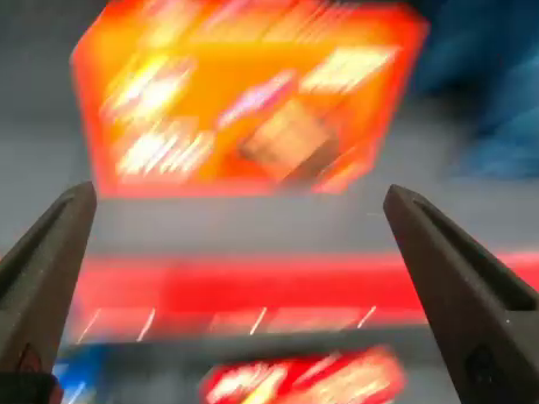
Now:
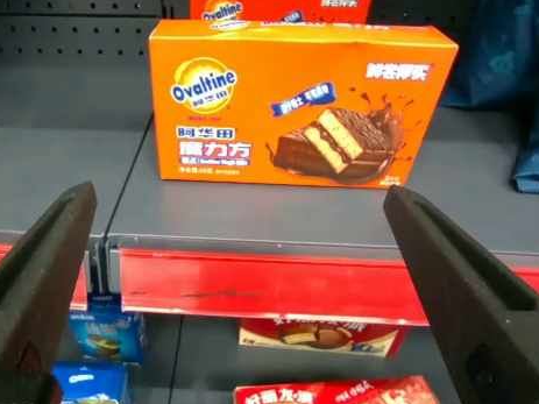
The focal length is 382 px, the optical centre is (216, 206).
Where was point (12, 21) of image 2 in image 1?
out of view
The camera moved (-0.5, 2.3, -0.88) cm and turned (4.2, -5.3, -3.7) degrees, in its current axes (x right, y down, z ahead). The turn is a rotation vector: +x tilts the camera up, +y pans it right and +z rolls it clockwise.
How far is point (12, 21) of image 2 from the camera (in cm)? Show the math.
Match in image 1: out of view, so can't triangulate
Depth by eye ≈ 46.0 cm
